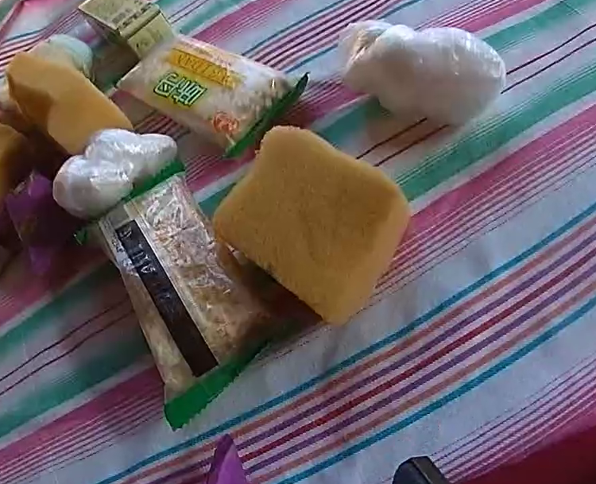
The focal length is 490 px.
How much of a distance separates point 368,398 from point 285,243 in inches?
2.55

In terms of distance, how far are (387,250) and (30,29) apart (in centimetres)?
35.9

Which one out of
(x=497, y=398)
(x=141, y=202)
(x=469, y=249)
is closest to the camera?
(x=497, y=398)

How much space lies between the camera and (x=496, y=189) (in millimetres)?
196

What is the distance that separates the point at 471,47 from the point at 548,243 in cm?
8.4

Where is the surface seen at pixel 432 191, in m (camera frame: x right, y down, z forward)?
(0.058, -0.022, 0.204)

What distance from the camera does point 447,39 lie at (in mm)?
188

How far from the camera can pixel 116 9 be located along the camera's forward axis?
0.913ft

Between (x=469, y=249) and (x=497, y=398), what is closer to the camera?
(x=497, y=398)

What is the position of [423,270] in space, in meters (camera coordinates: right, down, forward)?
(0.050, 0.010, 0.190)

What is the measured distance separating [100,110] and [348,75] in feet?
0.409

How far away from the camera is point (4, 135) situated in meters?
0.245

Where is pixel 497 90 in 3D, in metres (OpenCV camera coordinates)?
(0.088, -0.067, 0.194)

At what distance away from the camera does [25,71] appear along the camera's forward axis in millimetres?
218

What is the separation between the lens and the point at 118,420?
7.69 inches

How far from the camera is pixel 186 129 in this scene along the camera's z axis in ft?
0.847

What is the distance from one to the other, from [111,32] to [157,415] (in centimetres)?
23.8

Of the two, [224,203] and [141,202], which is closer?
[224,203]

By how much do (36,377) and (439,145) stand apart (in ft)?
0.743

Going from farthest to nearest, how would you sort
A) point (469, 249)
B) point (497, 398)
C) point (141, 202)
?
point (141, 202) → point (469, 249) → point (497, 398)

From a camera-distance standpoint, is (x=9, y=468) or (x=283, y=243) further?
(x=9, y=468)

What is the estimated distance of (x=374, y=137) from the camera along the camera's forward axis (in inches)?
8.77

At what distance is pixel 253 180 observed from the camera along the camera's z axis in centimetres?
18.8
